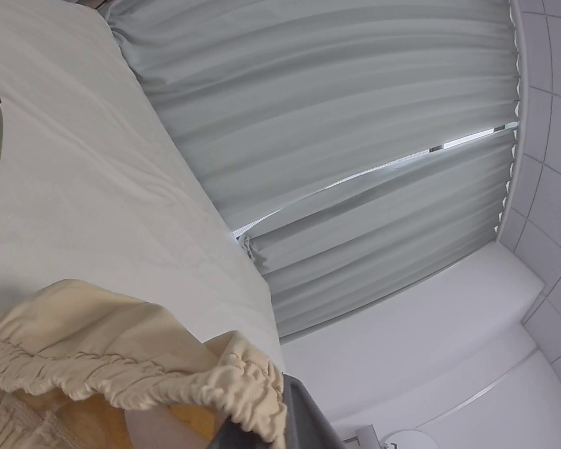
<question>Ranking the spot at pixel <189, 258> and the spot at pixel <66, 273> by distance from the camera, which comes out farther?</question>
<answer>the spot at pixel <189, 258></answer>
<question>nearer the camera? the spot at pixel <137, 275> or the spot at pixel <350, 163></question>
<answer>the spot at pixel <137, 275></answer>
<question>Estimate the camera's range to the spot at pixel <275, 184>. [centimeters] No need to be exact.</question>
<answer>130 centimeters</answer>
